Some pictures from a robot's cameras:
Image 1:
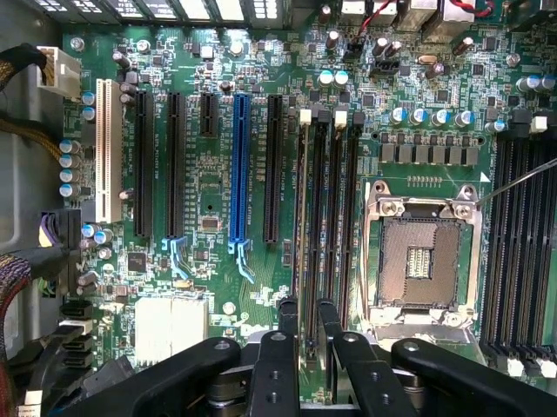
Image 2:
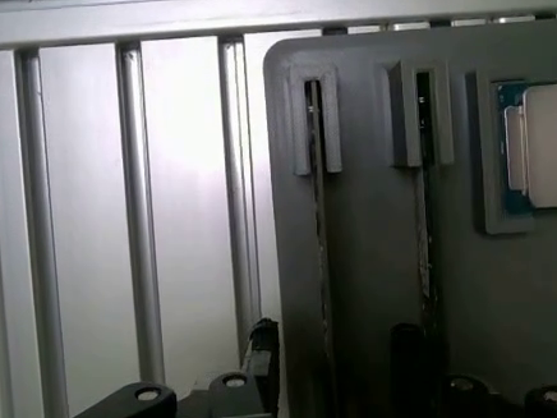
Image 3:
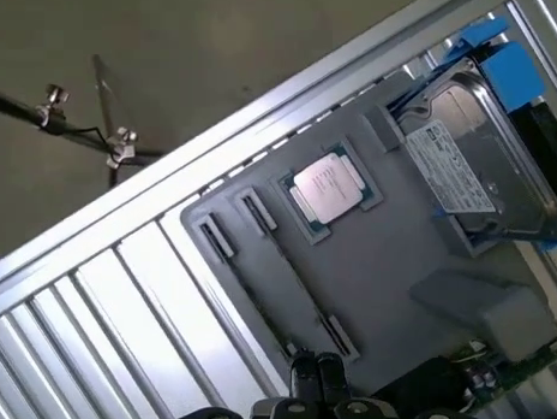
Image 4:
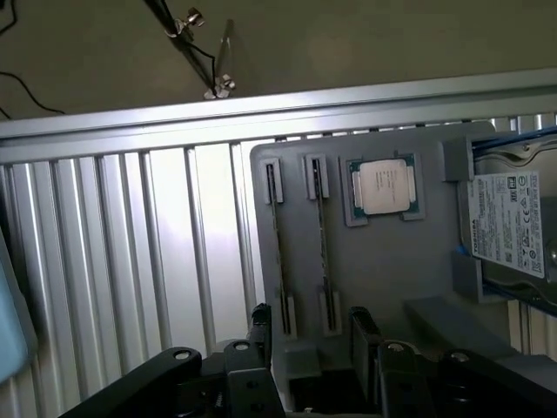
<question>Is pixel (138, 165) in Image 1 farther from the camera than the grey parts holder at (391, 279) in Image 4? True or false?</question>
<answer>False</answer>
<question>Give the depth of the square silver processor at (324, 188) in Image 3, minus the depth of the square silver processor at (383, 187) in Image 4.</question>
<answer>7.2 cm</answer>
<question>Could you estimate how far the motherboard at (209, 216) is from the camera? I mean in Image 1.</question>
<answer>Approximately 21.9 cm</answer>
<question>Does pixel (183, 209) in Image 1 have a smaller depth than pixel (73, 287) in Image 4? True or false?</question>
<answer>True</answer>
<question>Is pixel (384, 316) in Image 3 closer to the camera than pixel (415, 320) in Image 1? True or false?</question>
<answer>False</answer>
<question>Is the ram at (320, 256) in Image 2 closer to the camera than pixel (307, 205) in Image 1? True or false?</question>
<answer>True</answer>
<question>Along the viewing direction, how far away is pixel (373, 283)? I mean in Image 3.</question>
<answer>Approximately 35.6 cm</answer>
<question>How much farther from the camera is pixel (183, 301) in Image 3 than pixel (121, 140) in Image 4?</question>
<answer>6.7 cm</answer>
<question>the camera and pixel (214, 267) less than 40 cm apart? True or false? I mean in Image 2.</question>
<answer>True</answer>
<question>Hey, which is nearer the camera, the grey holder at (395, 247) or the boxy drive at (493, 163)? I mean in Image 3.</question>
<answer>The boxy drive</answer>
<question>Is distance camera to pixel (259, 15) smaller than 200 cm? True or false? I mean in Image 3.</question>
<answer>True</answer>
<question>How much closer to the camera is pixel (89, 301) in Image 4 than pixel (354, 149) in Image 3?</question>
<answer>6.0 cm</answer>
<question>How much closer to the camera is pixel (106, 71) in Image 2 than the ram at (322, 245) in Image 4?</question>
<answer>9.5 cm</answer>
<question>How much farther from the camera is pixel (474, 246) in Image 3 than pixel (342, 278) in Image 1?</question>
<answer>11.0 cm</answer>
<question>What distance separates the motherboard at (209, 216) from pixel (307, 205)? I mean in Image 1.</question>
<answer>Approximately 6.3 cm</answer>
